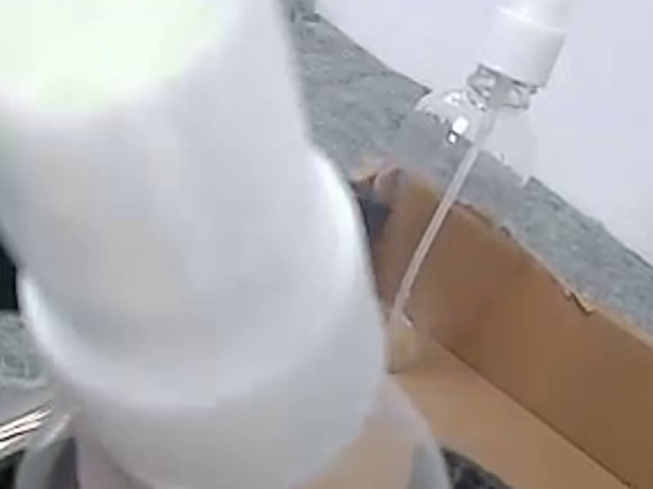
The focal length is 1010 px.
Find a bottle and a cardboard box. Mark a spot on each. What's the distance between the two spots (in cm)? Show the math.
Bottle: pixel (464, 145), depth: about 31.4 cm
Cardboard box: pixel (649, 465), depth: about 33.9 cm
Offset across the image: about 12.3 cm
Depth offset = 33.9 - 31.4 = 2.5 cm
Distance = sqrt(offset across the image^2 + depth offset^2) = sqrt(12.3^2 + 2.5^2) = 12.6 cm
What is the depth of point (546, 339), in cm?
34.7
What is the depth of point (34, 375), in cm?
29.9
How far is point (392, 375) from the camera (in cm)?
35.2
